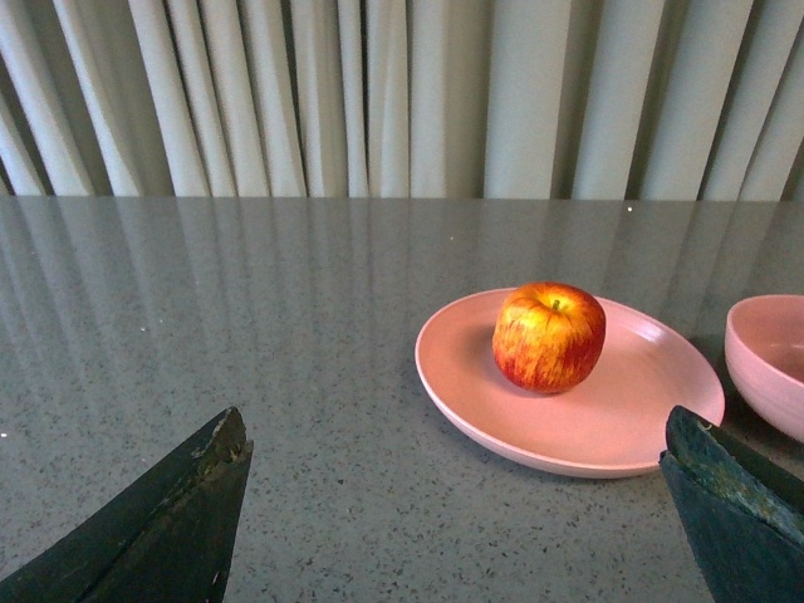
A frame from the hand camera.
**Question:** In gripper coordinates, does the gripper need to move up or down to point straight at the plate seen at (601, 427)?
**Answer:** down

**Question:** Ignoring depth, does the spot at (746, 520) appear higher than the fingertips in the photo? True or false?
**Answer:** false

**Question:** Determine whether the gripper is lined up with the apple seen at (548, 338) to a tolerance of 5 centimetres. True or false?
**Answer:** false

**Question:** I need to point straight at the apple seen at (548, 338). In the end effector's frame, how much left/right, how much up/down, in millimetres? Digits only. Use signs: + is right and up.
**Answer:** [79, -96]

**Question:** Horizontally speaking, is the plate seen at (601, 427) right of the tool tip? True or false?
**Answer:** true

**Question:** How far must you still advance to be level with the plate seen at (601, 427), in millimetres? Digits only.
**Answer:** 154

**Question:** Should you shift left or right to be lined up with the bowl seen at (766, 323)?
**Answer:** right

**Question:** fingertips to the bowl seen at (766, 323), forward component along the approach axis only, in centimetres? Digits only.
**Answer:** 22.5

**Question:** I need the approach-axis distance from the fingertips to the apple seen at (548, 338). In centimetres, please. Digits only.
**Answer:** 17.4

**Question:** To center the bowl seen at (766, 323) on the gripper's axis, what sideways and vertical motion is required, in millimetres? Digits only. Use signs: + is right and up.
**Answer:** [253, -118]

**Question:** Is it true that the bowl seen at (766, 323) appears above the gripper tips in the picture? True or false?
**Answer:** true

